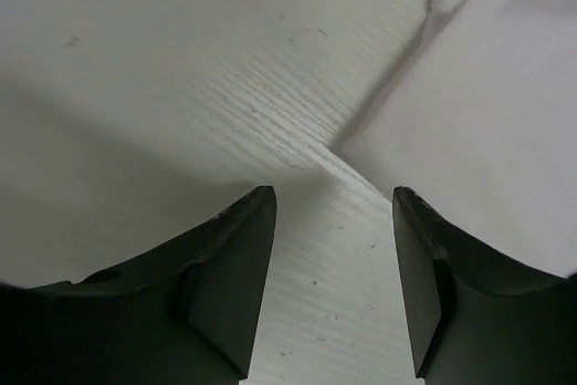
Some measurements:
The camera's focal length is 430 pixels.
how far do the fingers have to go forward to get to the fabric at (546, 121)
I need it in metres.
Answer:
0.074m.
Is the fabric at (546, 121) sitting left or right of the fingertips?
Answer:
Right.
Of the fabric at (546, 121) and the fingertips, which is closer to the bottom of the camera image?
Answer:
The fingertips.
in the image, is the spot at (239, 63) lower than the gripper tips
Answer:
No.
